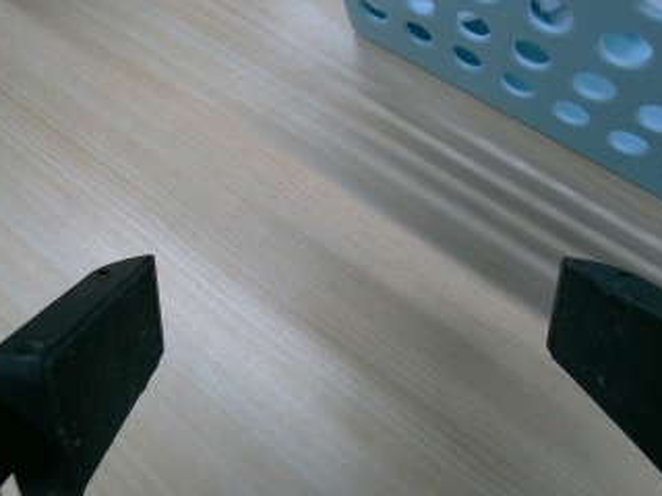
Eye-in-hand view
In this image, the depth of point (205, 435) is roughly 146 mm.
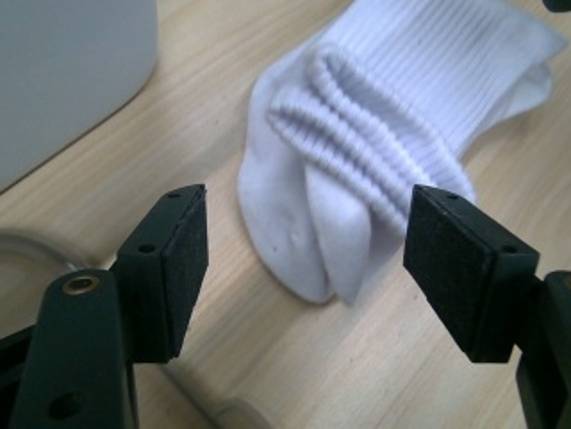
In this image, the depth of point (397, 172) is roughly 129 mm.
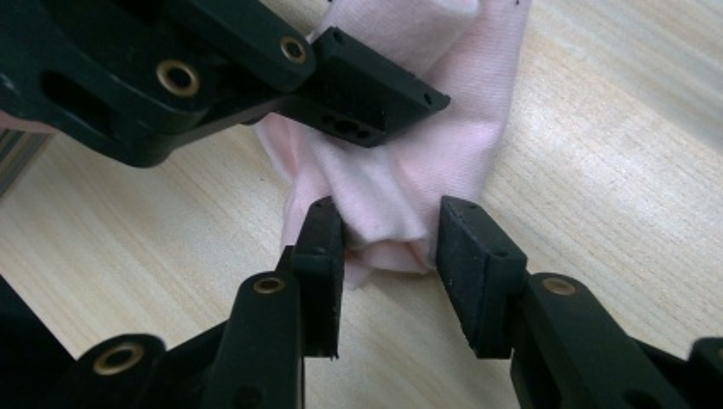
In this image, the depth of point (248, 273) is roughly 126 mm.
